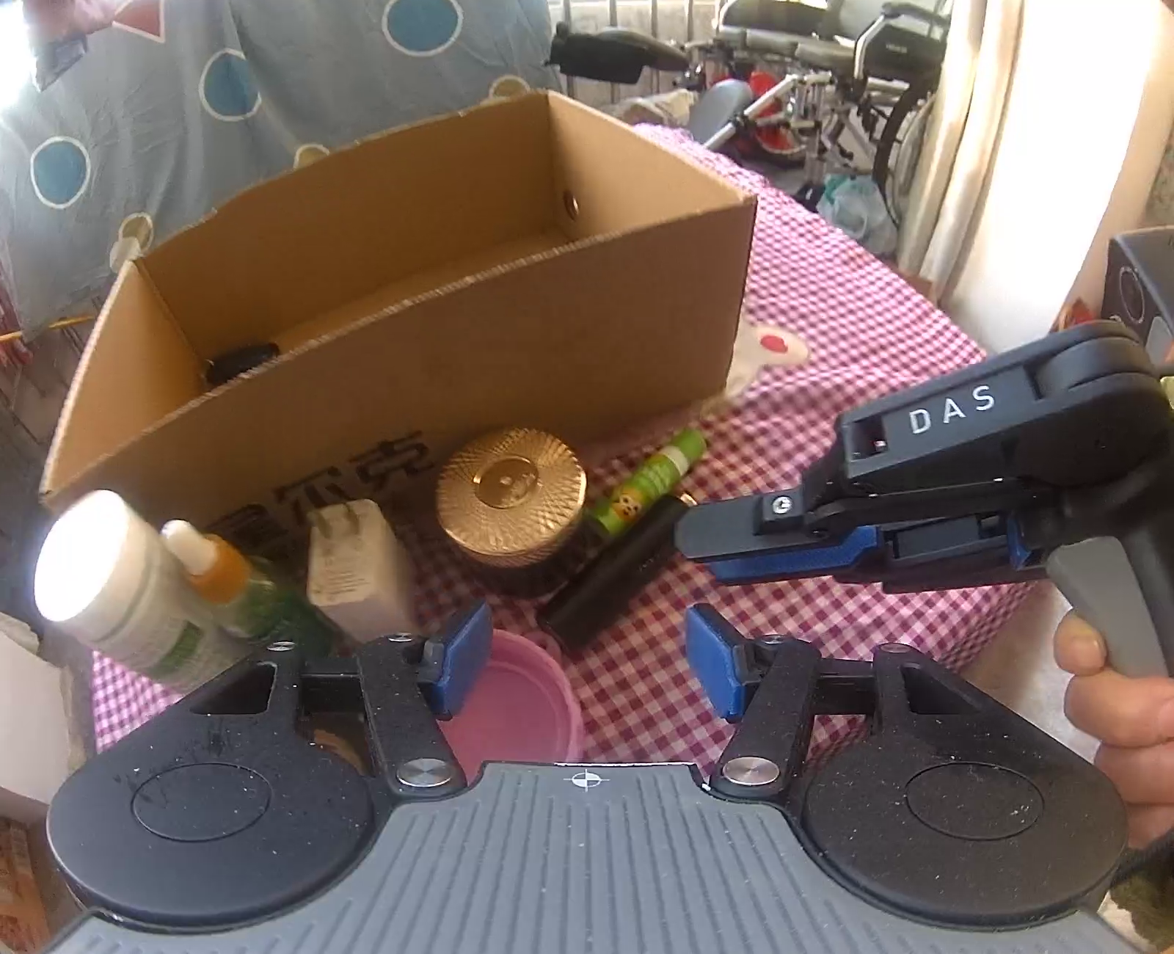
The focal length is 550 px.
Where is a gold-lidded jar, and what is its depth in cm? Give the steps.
Position in the image: (511, 494)
Opposite edges: (490, 583), (525, 428)
Size in pixels = sqrt((525 - 490)^2 + (583 - 428)^2) = 159 px
Real size: about 6.2 cm
Distance from the camera = focal length * real size / size in pixels = 550 * 6.2 / 159 = 21.4 cm
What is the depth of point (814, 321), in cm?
31.2
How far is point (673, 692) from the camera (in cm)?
19.4
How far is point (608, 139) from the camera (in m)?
0.264
